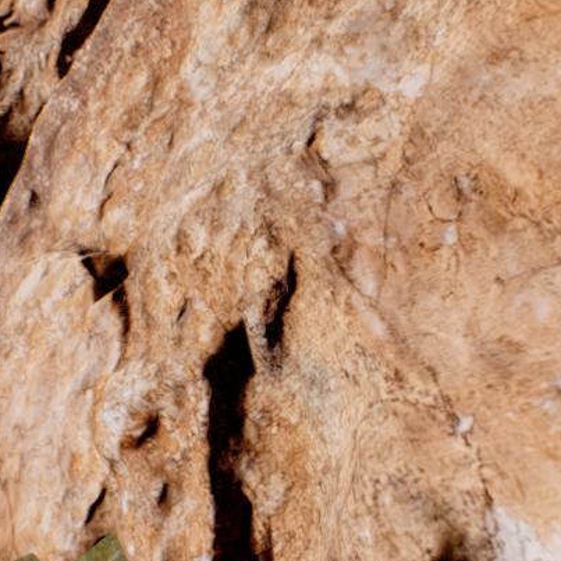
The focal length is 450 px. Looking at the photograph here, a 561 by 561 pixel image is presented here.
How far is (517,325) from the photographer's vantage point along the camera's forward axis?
1072cm

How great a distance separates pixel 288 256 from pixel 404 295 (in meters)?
4.06

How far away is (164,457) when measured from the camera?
1546cm

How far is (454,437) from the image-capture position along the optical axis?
31.5 feet

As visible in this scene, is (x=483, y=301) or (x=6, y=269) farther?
(x=6, y=269)

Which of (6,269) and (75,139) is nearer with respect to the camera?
(6,269)

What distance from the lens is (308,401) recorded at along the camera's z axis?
1395cm

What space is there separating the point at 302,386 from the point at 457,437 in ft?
19.0

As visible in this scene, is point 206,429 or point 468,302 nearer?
point 468,302

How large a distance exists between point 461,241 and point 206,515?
11.8 metres

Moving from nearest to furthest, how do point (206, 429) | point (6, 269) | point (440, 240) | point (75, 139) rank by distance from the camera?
point (440, 240)
point (206, 429)
point (6, 269)
point (75, 139)

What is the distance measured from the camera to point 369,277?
534 inches

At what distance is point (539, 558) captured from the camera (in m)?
8.02

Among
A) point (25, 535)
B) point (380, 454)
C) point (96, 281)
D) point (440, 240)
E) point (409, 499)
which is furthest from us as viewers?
point (96, 281)

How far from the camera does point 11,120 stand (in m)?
40.1

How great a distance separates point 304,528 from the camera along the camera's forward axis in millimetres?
13017

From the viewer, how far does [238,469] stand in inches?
563

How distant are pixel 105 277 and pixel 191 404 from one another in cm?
958

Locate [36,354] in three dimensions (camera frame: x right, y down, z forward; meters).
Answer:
(-11.21, 3.58, 21.83)

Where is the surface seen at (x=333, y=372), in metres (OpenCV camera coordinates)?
(1.62, 2.78, 13.03)

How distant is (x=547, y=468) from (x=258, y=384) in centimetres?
932

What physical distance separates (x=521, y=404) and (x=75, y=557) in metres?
17.0

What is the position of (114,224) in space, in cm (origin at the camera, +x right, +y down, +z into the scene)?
(-827, -266, 2431)
